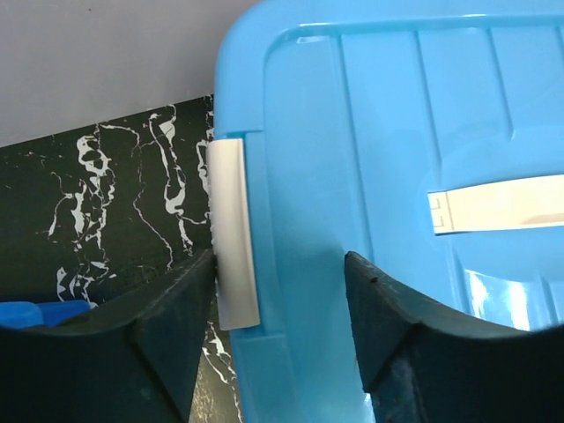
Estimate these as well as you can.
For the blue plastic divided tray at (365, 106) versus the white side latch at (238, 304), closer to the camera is the white side latch.
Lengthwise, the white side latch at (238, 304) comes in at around 8 centimeters.
